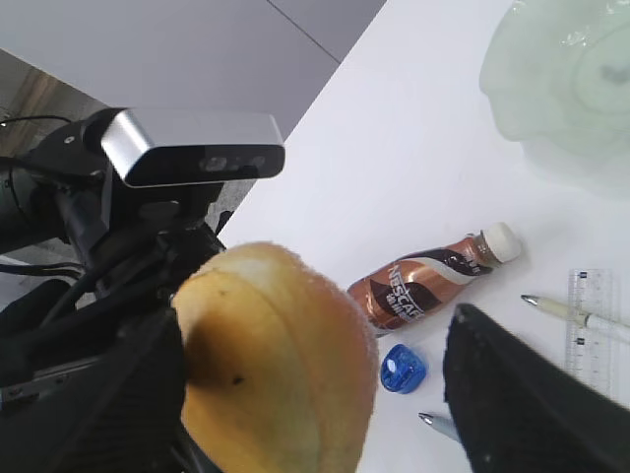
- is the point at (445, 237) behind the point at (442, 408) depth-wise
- Yes
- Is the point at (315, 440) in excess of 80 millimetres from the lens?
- Yes
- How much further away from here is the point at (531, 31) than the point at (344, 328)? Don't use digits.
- Three hundred forty-six millimetres
